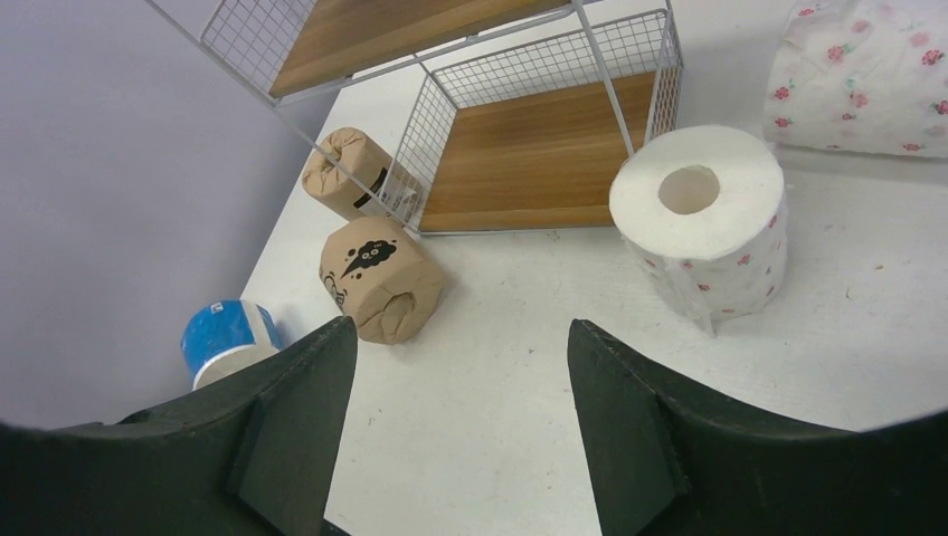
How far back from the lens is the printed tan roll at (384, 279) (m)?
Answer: It's 0.486 metres away.
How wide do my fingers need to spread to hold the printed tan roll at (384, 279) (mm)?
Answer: About 103 millimetres, judging by the image.
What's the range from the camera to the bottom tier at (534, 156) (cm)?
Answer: That's 56.1 centimetres.
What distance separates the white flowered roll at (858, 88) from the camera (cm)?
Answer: Maybe 32.8 centimetres.
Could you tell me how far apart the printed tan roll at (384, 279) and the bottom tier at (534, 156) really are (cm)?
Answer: It's about 22.6 centimetres.
